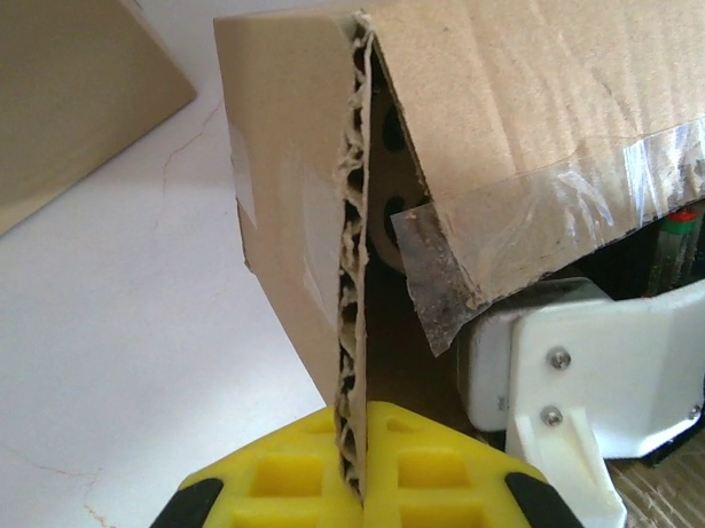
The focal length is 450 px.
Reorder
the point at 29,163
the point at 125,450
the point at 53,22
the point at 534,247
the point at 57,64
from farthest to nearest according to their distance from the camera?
the point at 125,450 > the point at 29,163 > the point at 57,64 > the point at 53,22 > the point at 534,247

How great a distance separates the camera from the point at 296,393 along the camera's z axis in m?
0.351

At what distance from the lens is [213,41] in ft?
1.191

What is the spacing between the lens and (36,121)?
10.88 inches

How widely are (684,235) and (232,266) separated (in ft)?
0.977

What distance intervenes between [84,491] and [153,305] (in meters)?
0.153

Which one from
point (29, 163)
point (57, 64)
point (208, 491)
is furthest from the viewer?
point (29, 163)

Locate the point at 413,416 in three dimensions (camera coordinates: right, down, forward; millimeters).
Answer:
(11, 28, 84)

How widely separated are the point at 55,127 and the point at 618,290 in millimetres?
329

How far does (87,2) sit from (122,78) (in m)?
0.062

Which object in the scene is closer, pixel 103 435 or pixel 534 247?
pixel 534 247

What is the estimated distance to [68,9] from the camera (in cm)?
22.9

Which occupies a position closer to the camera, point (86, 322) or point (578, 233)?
point (578, 233)

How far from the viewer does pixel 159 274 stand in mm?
356

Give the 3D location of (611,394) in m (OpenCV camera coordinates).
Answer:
(0.069, 0.035, 0.119)

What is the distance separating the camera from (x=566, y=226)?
98 mm

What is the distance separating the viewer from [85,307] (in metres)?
0.355

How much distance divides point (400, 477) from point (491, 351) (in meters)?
0.055

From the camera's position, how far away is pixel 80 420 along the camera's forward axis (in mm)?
352

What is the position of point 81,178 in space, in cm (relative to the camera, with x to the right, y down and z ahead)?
(-21.3, -6.8, 35.4)

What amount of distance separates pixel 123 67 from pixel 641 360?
0.316 m

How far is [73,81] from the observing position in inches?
10.58

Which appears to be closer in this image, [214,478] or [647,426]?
[214,478]
